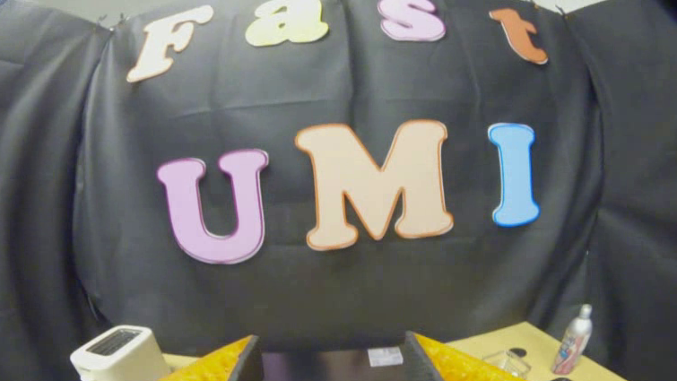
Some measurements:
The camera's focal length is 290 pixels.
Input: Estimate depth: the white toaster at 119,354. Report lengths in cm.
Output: about 34 centimeters
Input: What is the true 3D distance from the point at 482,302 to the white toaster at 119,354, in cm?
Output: about 89 centimeters
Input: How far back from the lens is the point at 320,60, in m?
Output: about 0.69 meters
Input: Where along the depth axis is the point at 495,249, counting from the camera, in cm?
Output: about 70 centimeters
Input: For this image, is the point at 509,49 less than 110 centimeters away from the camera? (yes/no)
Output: yes
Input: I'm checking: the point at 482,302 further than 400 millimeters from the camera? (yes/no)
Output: yes
